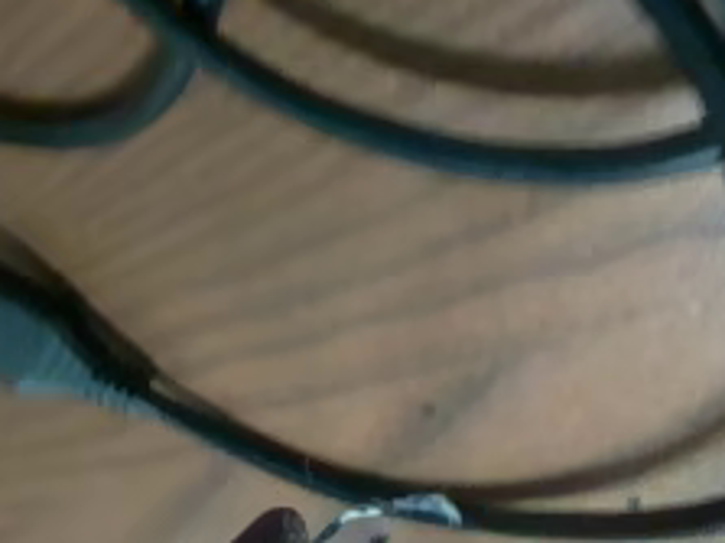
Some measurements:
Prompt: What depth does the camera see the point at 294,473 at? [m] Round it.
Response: Approximately 0.22 m.

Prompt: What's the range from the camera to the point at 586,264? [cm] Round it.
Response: Approximately 15 cm.

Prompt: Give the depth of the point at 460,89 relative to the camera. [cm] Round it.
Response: Approximately 14 cm.

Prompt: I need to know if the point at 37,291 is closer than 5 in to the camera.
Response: Nope.

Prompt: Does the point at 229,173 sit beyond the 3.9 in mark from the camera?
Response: Yep.

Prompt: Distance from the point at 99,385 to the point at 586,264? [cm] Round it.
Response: Approximately 12 cm.

